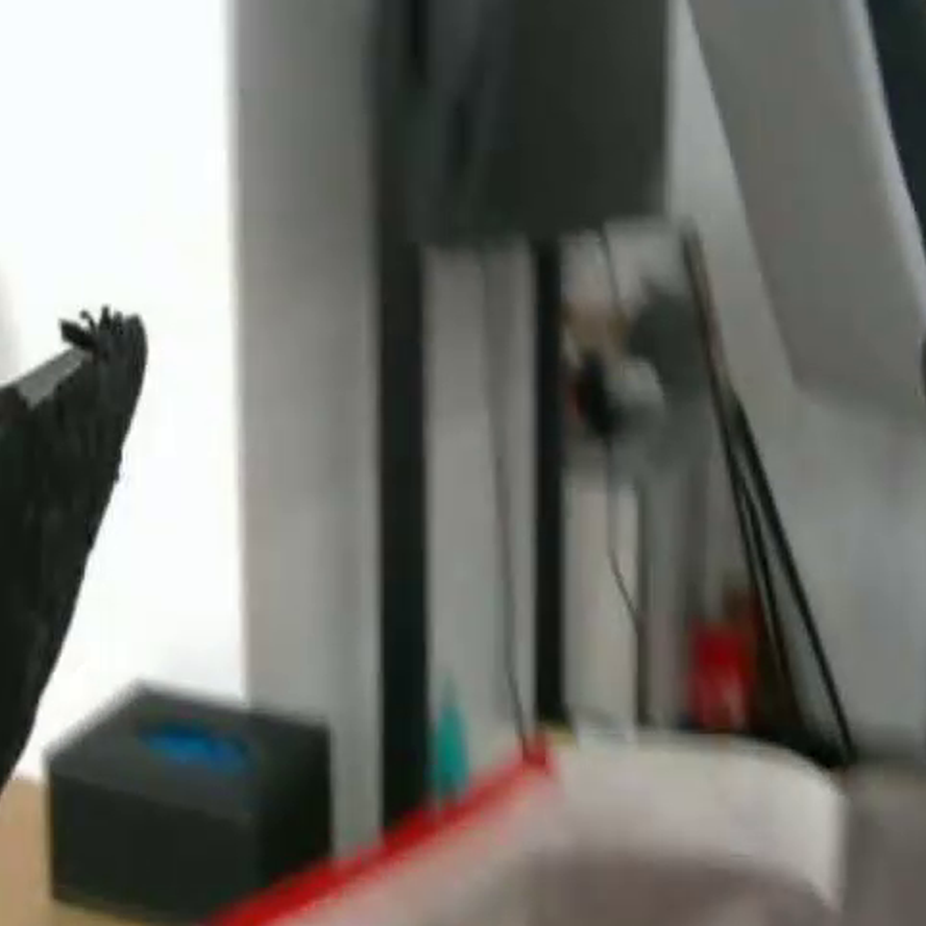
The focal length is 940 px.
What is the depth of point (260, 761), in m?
0.740
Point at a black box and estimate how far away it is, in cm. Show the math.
Position in the image: (187, 804)
Edges: (48, 782), (331, 843)
Span in pixels = sqrt((331 - 48)^2 + (843 - 782)^2) = 289 px
Real span ≈ 22.8 cm
Distance from the camera = focal length * real span / span in pixels = 940 * 22.8 / 289 = 74.2 cm
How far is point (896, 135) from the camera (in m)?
1.399
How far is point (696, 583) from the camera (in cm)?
256.8
